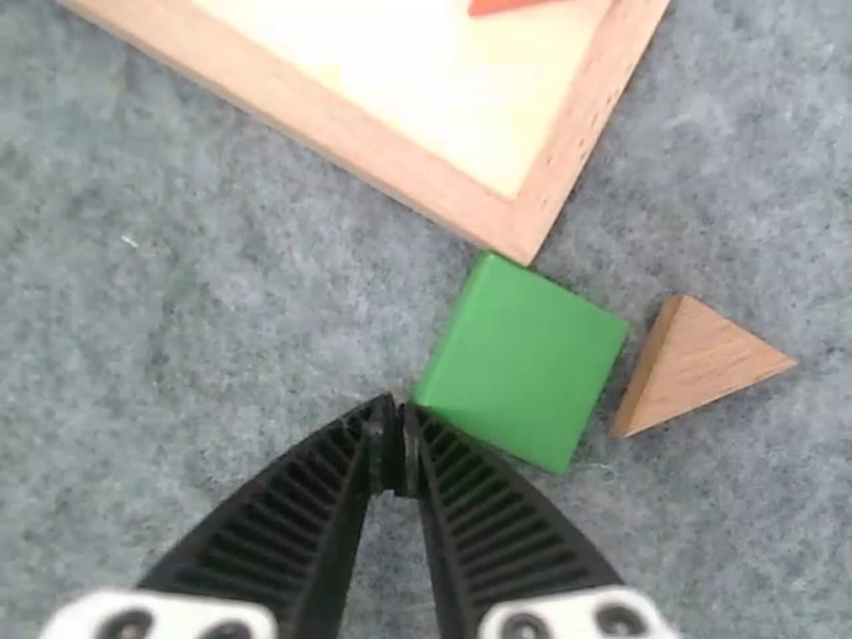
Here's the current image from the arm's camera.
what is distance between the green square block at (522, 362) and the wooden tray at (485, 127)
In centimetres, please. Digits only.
5.0
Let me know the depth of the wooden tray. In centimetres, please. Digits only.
12.5
